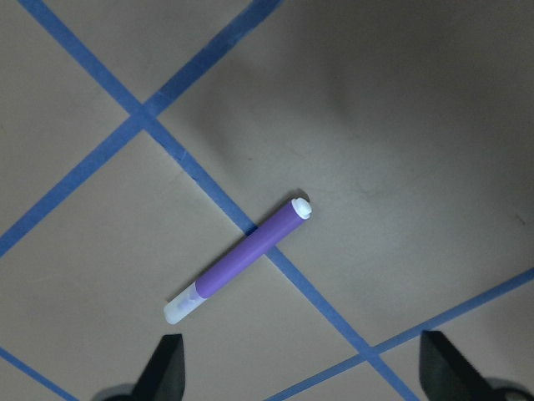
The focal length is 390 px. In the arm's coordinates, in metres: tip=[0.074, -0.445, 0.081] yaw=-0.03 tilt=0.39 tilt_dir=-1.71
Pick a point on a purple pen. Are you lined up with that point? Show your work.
Purple pen: pixel (295, 212)
Spot straight below the gripper: (295, 224)
Error right in the picture ≈ 0.000 m
Error up in the picture ≈ 0.016 m
Picture right, in the arm's axes = (cos(yaw), sin(yaw)) = (cos(-0.03), sin(-0.03)) = (1.000, -0.030)
Picture up, in the arm's axes = (-sin(yaw), cos(yaw)) = (0.030, 1.000)
Move = error right × picture right + error up × picture up = 0.000 × (1.000, -0.030) + 0.016 × (0.030, 1.000) = (0.000, 0.016) m
Goal = tip + move = (0.074, -0.445) + (0.000, 0.016) = (0.074, -0.429) m
Distance to move = √(0.000² + 0.016²) = 0.016 m
Lined up (within 0.02 m)? 0.016 < 0.02, so yes
